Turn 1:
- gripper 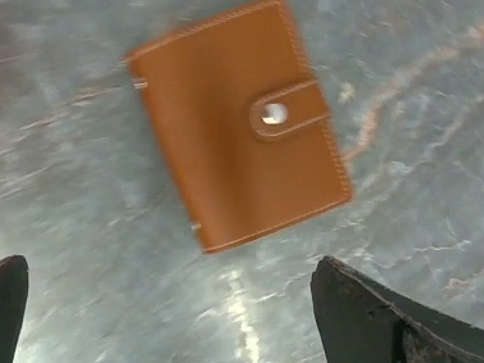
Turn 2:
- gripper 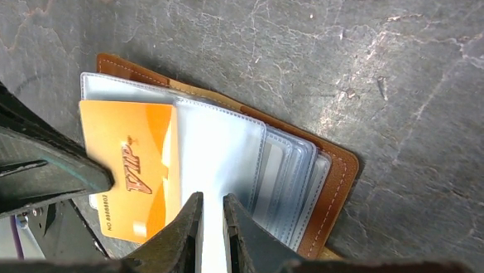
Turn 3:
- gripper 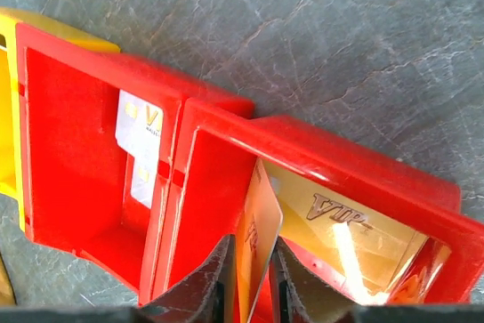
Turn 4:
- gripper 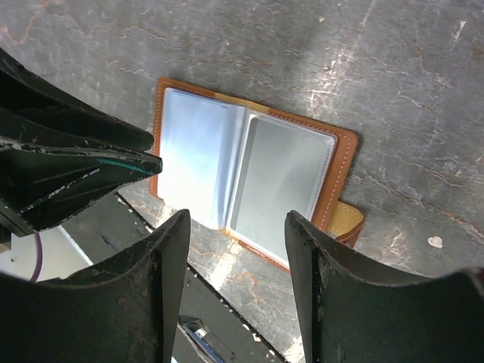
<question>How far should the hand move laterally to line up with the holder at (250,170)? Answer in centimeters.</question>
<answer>0.9 right</answer>
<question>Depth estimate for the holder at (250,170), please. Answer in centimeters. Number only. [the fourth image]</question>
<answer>20.3</answer>
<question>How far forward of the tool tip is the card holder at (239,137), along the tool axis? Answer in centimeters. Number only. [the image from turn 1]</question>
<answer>9.5</answer>
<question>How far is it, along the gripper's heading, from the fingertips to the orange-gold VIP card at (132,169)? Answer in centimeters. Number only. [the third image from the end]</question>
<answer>2.9</answer>
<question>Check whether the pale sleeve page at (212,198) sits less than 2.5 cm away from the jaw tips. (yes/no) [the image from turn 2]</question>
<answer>yes</answer>
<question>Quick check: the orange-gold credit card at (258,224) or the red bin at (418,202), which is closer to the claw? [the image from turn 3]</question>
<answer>orange-gold credit card</answer>
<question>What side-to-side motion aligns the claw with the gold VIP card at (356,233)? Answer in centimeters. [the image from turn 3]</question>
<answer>5.2 right</answer>
